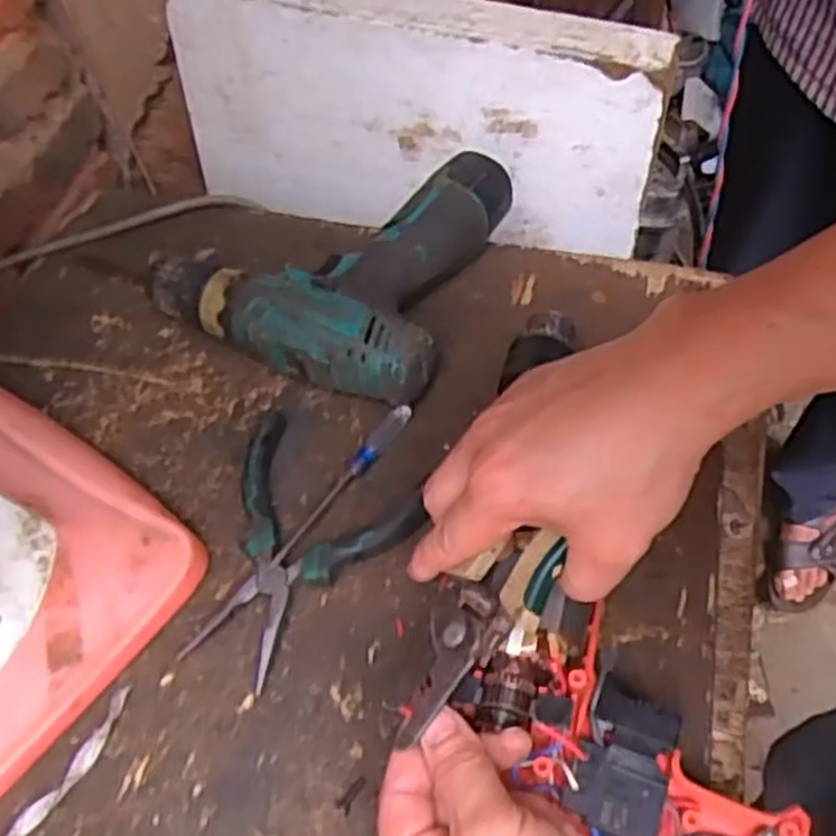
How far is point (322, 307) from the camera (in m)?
0.527
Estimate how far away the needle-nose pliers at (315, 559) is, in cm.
46.0
